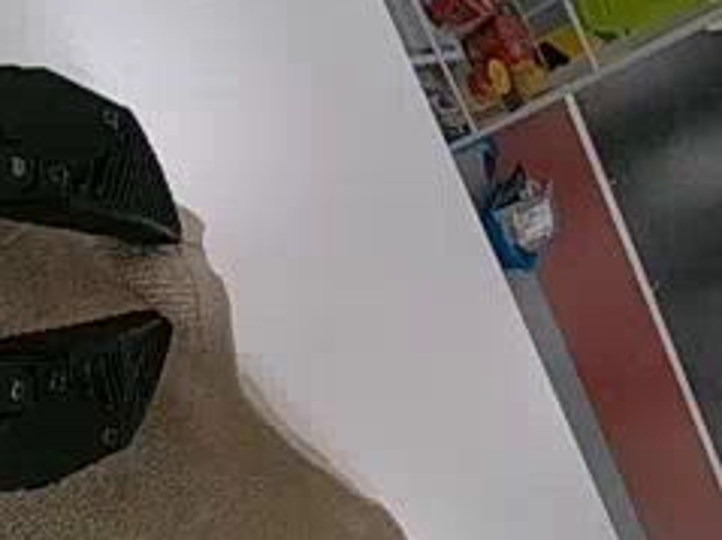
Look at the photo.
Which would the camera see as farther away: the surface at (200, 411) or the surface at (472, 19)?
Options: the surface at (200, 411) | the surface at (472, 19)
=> the surface at (472, 19)
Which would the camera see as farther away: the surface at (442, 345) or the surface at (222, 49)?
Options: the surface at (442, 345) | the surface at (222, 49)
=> the surface at (442, 345)
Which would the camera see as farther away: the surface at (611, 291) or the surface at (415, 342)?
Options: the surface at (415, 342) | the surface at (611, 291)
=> the surface at (611, 291)
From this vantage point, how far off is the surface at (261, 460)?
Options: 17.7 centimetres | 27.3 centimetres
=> 27.3 centimetres
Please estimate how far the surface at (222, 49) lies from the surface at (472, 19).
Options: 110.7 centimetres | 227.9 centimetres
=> 110.7 centimetres
